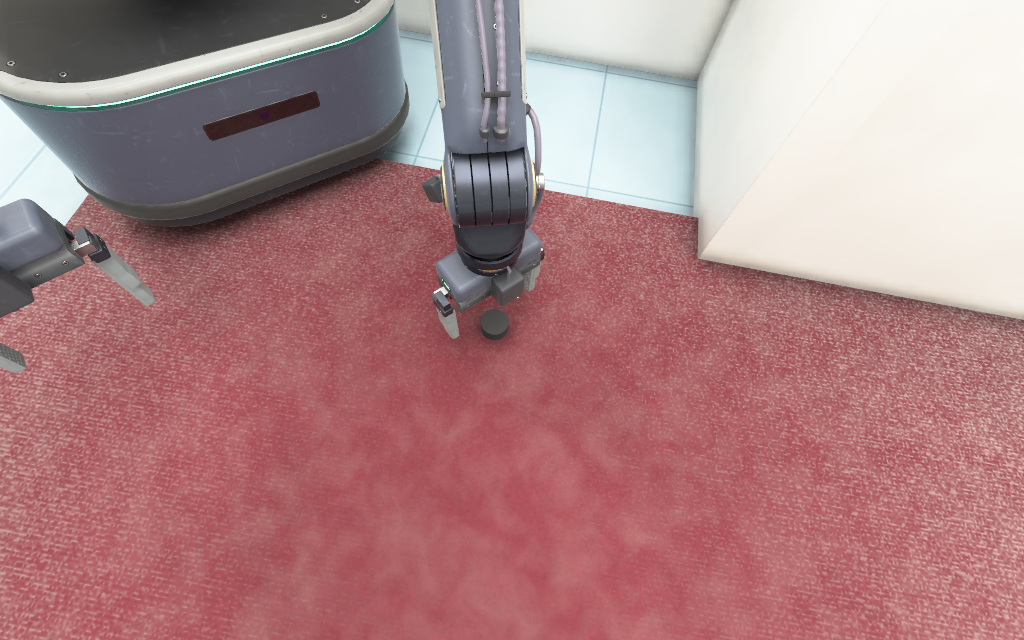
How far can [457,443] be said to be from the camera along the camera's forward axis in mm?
579

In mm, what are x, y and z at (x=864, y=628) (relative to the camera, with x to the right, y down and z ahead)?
(387, 339, 514)

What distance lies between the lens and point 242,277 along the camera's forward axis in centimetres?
66.4

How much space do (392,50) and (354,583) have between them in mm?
673

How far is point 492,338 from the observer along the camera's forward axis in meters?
0.636

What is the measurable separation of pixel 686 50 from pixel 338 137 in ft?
2.159

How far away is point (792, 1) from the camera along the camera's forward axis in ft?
1.822

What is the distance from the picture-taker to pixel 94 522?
523 mm

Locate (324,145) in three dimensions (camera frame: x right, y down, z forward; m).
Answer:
(-0.266, -0.248, 0.665)

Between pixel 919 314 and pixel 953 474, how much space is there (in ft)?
0.756

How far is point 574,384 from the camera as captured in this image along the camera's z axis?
619 millimetres

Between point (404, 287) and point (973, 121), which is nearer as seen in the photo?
point (973, 121)

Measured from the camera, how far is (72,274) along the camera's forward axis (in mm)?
653

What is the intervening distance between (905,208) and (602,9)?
1.955ft

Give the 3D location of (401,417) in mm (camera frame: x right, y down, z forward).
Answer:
(-139, 123, 590)

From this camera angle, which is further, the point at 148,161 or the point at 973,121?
the point at 148,161

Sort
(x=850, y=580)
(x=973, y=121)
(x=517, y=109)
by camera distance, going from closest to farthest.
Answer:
(x=517, y=109) < (x=973, y=121) < (x=850, y=580)

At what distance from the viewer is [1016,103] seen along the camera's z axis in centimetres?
42.6

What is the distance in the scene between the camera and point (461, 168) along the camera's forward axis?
1.220 ft

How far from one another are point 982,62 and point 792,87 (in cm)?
15.1

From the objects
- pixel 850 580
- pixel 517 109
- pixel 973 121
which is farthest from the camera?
pixel 850 580

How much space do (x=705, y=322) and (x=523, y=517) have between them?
1.208 feet

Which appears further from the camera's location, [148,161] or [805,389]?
[805,389]
